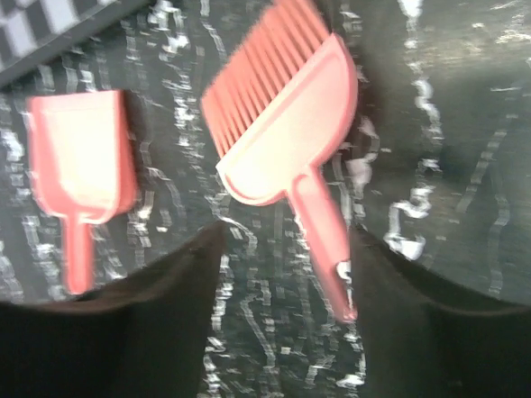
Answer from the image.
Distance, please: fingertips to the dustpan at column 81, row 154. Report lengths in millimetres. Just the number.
321

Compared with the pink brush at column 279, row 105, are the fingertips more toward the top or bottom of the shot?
bottom

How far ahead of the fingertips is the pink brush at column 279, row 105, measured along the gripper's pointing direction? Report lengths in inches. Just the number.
3.7

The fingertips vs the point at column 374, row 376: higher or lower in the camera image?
higher

